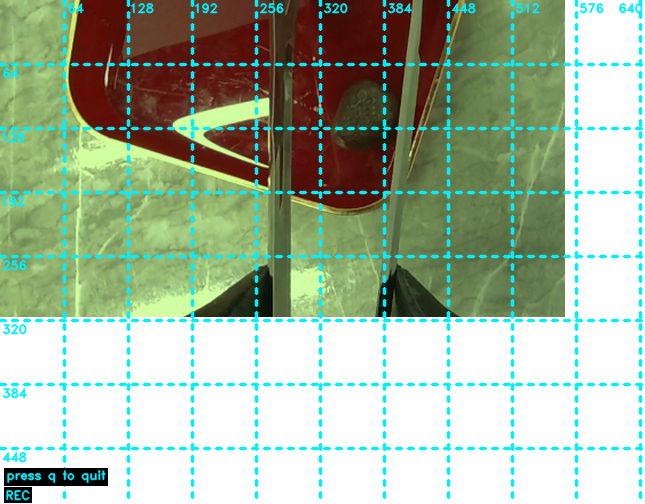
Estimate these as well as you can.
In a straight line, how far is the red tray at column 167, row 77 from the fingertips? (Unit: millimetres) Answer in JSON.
{"result_mm": 144}
